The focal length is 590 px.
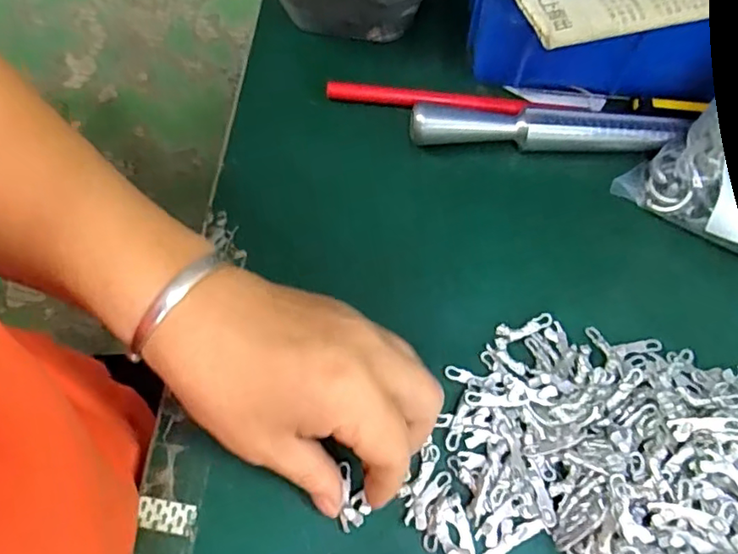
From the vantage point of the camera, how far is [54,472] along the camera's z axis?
178 millimetres

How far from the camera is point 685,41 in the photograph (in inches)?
12.26

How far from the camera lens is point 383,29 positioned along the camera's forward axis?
0.346 m

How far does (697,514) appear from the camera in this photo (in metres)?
0.236

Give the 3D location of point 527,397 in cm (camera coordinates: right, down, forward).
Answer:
(7.3, 5.6, 27.1)

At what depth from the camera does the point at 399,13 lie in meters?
0.325

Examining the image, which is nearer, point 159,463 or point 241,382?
point 241,382

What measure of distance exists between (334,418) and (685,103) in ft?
0.873

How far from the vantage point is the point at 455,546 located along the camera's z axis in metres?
0.254

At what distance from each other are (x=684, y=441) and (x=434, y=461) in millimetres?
110

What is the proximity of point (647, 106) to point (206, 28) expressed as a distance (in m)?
1.256

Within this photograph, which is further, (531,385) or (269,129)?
(269,129)

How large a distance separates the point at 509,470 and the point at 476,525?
0.093 ft

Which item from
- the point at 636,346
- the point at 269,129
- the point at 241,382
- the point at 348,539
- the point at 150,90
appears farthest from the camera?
the point at 150,90

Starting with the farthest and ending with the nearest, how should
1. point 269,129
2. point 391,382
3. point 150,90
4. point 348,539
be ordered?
point 150,90 → point 269,129 → point 348,539 → point 391,382

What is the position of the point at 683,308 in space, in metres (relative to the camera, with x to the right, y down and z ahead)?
(0.160, 0.016, 0.298)

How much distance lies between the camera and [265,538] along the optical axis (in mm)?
256

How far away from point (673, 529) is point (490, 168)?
0.636 ft

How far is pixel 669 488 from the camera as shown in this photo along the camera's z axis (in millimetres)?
248

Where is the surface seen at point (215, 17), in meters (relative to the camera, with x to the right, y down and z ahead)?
(-0.358, -0.604, 1.363)

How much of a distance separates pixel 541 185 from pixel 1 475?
0.910 ft

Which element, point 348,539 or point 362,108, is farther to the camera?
point 362,108

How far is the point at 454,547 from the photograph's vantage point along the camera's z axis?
0.254 meters
